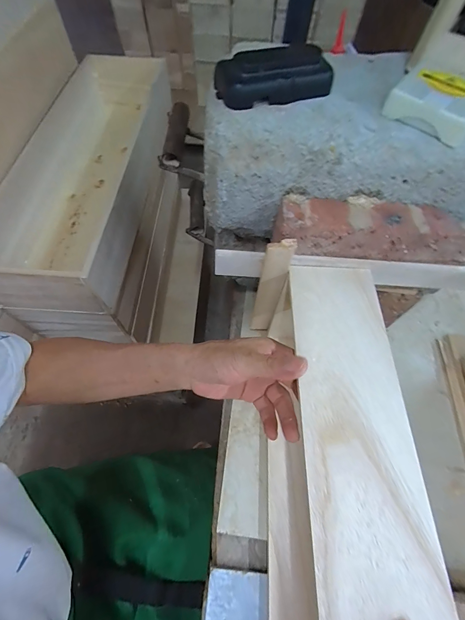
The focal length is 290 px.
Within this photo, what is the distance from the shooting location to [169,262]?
2.429ft

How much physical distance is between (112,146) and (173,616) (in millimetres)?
784

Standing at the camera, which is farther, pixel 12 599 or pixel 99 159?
pixel 99 159

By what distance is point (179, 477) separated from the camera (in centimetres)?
43.3

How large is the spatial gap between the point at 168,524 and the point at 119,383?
23.1 cm

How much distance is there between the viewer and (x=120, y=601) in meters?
0.324

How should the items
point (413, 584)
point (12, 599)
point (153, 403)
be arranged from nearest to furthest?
point (413, 584), point (12, 599), point (153, 403)

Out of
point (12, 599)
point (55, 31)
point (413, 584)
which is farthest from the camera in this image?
point (55, 31)

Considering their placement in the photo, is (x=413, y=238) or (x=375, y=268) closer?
(x=413, y=238)

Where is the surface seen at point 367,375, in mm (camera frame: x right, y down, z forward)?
(120, 58, 253)

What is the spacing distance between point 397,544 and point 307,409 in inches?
4.04

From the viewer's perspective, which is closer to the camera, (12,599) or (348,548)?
(348,548)

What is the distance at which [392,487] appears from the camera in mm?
213

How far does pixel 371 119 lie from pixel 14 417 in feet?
4.122

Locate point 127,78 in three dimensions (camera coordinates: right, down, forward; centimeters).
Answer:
(-23.3, -51.2, 63.2)

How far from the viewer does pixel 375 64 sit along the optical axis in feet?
0.994

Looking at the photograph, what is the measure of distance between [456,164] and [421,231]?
0.061m

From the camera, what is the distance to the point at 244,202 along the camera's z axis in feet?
0.972

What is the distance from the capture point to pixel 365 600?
183 millimetres

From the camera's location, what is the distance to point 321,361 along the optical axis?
0.257 m

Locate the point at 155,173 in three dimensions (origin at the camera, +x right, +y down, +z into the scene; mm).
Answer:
(-162, -289, 603)

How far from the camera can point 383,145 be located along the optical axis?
9.87 inches

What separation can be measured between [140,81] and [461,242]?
722 mm
